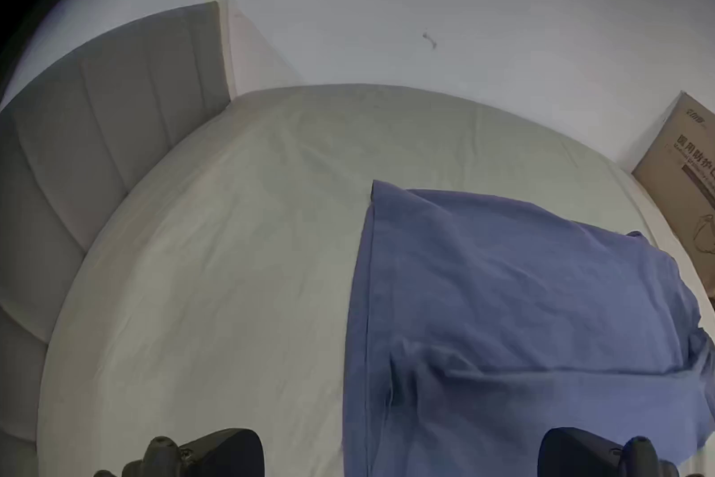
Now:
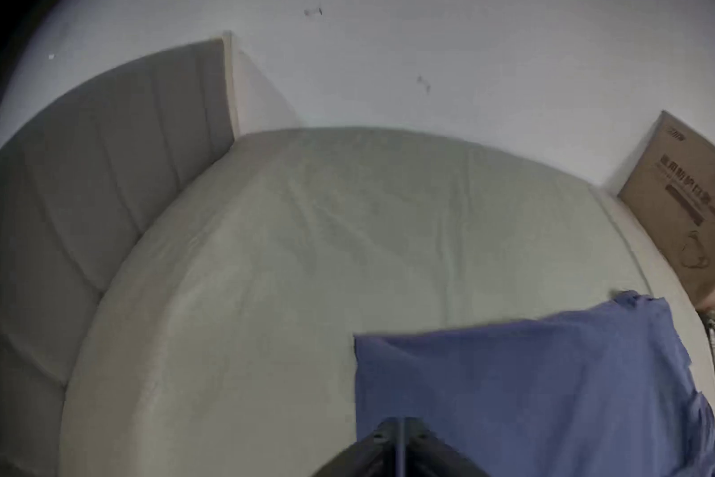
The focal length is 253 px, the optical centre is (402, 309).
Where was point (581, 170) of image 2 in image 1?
[594, 141]
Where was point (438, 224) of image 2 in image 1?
[437, 167]
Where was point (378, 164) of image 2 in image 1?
[377, 113]
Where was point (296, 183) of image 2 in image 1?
[287, 130]
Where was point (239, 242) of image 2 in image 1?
[221, 185]
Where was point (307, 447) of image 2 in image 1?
[263, 401]
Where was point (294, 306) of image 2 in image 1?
[267, 242]
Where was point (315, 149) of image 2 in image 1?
[311, 102]
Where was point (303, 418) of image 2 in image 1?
[261, 365]
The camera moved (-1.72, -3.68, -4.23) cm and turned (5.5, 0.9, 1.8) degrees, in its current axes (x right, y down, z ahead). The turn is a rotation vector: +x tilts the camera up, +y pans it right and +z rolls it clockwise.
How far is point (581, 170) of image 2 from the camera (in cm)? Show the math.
In image 1: (594, 141)
Lens distortion: too large to triangulate
Depth by eye ~ 71.2 cm
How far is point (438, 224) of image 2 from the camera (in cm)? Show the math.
In image 1: (437, 167)
Lens distortion: too large to triangulate
Depth by eye ~ 37.8 cm
